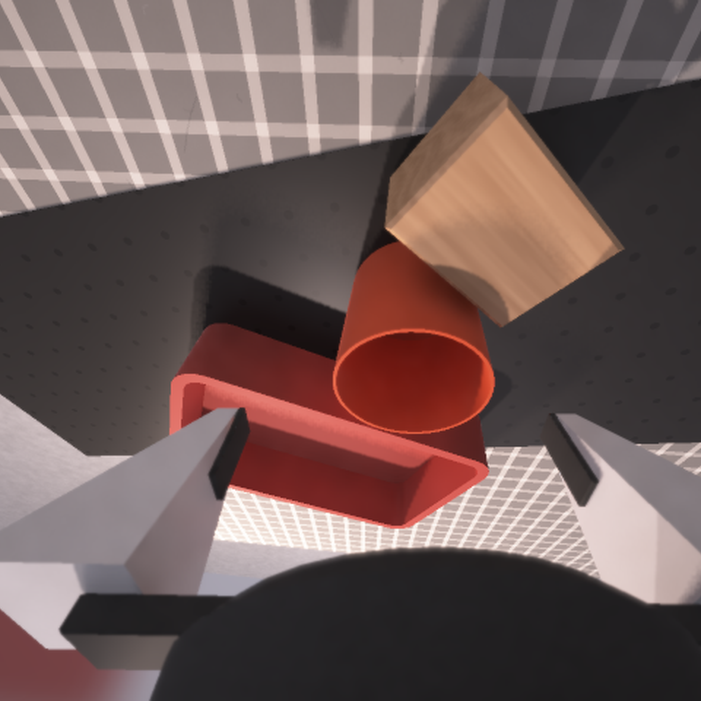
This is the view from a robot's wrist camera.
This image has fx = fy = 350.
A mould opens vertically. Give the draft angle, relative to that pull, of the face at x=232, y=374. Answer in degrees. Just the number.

0

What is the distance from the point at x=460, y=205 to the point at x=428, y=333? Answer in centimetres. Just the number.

10

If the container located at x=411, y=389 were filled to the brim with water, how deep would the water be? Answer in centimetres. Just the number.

6

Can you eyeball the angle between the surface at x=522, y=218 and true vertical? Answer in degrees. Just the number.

90

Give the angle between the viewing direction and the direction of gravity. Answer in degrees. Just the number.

45

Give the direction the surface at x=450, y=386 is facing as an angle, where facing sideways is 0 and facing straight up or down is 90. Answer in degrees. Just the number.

0

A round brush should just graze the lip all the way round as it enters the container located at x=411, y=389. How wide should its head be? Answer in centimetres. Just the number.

6

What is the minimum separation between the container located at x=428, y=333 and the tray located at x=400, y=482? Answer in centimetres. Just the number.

3

